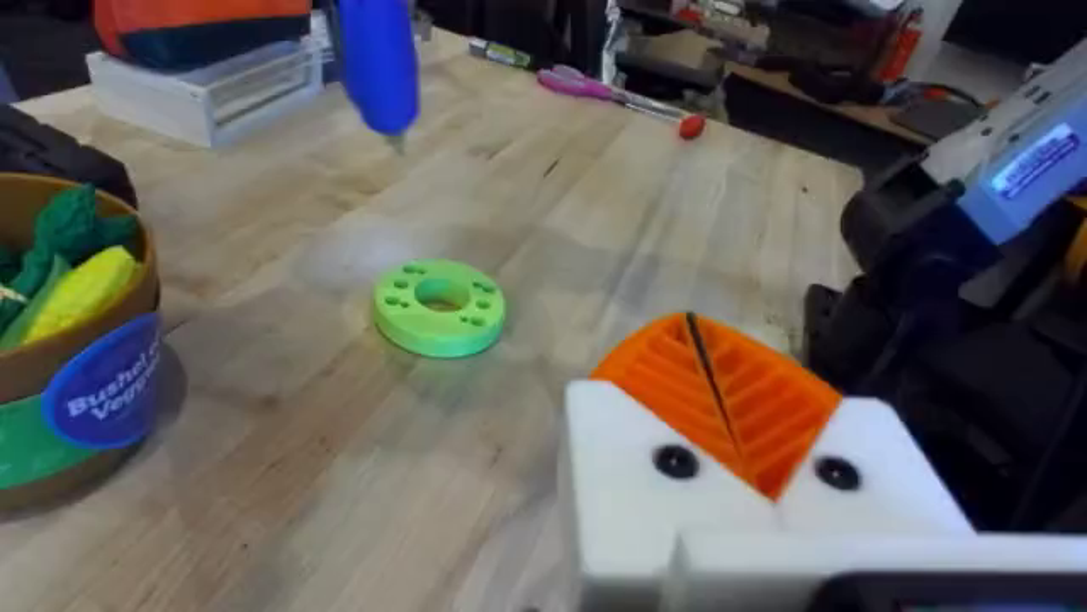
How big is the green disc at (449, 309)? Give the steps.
Real size ≈ 8.4 cm
Endpoints: (374, 309), (503, 309)
Size in pixels = 503 - 374 = 129 px
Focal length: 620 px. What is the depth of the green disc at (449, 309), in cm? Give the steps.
Distance from the camera = focal length × real size / size in pixels = 620 × 8.4 / 129 = 40.4 cm
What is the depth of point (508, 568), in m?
0.297
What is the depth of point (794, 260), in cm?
60.9
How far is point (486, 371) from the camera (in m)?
0.398
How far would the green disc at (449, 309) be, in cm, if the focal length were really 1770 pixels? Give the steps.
Distance from the camera = focal length × real size / size in pixels = 1770 × 8.4 / 129 = 115.3 cm
